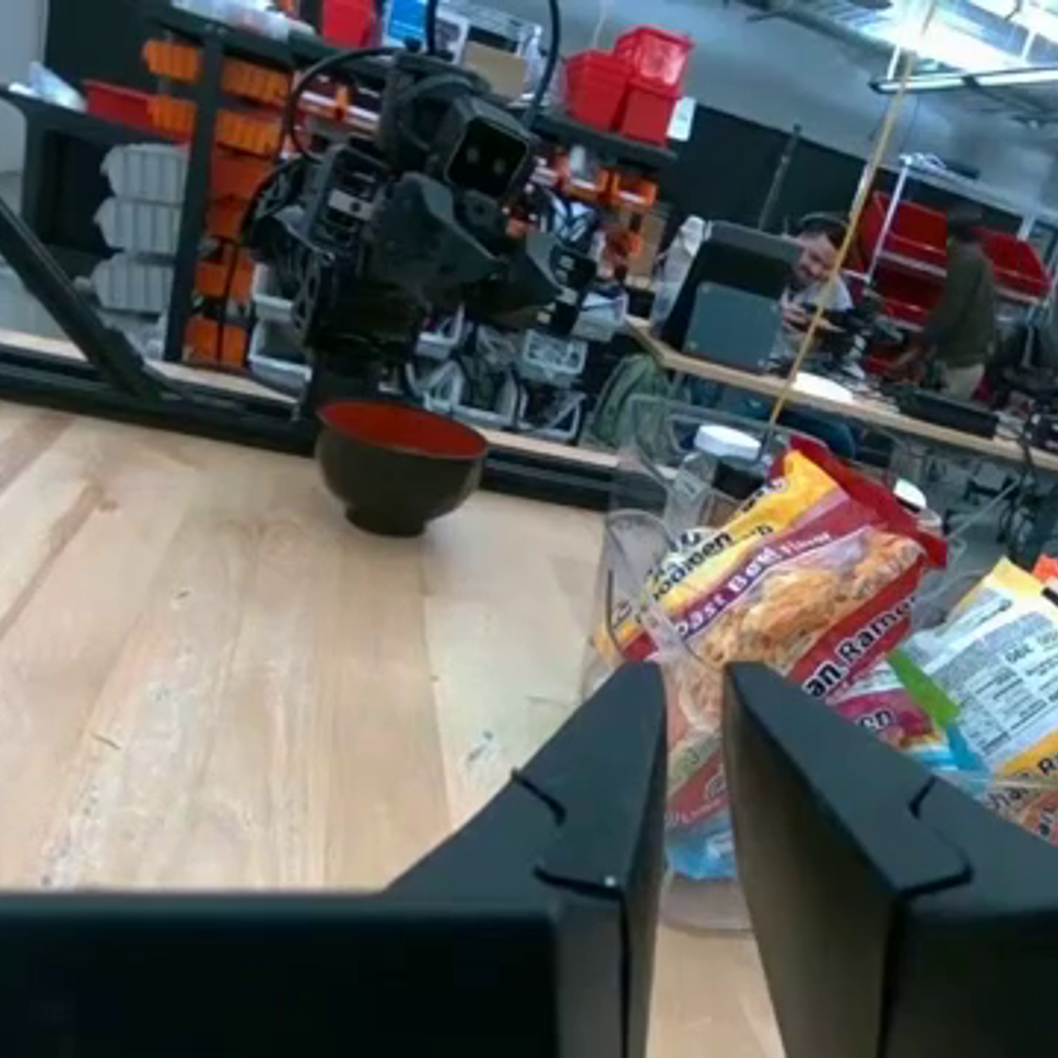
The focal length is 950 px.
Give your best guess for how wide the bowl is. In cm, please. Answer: 10.2
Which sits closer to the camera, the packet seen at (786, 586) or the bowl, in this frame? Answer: packet
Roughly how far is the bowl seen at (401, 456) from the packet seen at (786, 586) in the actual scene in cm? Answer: 31.1
